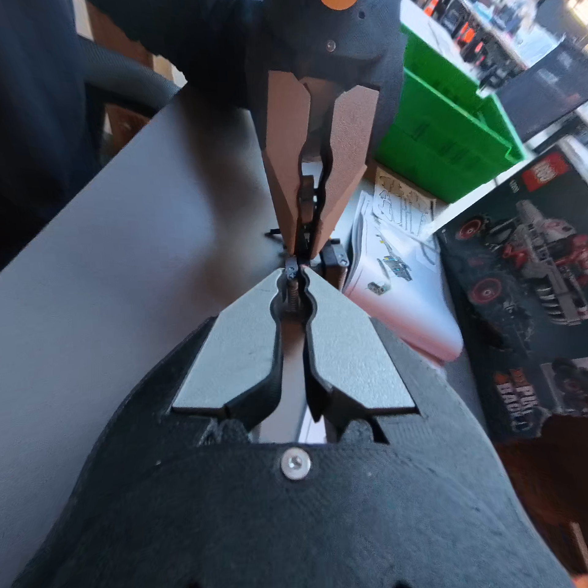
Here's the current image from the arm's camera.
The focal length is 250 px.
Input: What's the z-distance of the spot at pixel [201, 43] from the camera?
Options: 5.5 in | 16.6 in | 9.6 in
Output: 9.6 in
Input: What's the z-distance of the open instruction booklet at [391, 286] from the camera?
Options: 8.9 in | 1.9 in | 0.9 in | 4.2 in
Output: 8.9 in
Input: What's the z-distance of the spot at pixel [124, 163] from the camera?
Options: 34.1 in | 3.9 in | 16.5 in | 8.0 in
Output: 8.0 in
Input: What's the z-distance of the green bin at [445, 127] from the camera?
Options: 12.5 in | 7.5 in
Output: 12.5 in
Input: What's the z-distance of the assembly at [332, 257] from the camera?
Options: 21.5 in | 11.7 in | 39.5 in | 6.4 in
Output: 6.4 in
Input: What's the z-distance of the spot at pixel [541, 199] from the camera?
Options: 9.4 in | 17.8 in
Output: 9.4 in
